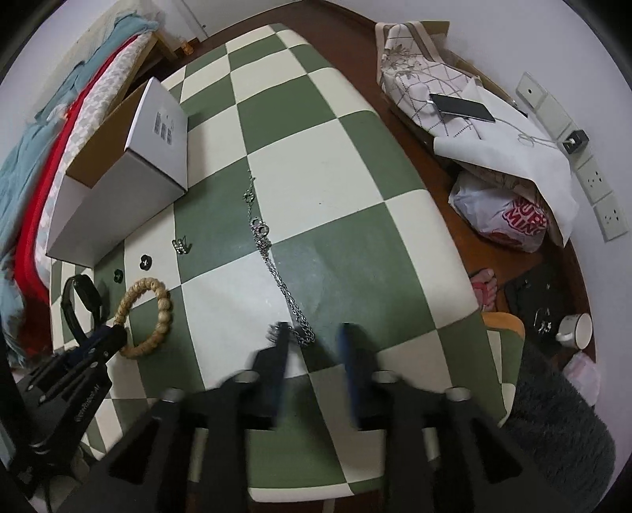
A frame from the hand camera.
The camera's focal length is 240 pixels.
what depth is the surface at [339, 242] at
A: 7cm
B: 10cm
C: 14cm

C

Of the surface at [380, 78] and the phone @ [462, 107], which one is farther from the camera?
A: the phone @ [462, 107]
B: the surface at [380, 78]

B

Is distance camera to the surface at [465, 130] smaller than 70cm?
A: Yes
B: No

A

Depth estimate for the surface at [295, 326], please.
A: 13cm
B: 52cm
C: 7cm
D: 27cm

A

Distance of the surface at [350, 368] from the lens?
A: 8cm
B: 18cm
C: 4cm
D: 2cm

A

Range to the surface at [143, 269]?
A: 17cm
B: 71cm
C: 35cm

A

From the camera, how far is the surface at [223, 79]?
A: 31cm
B: 21cm

B

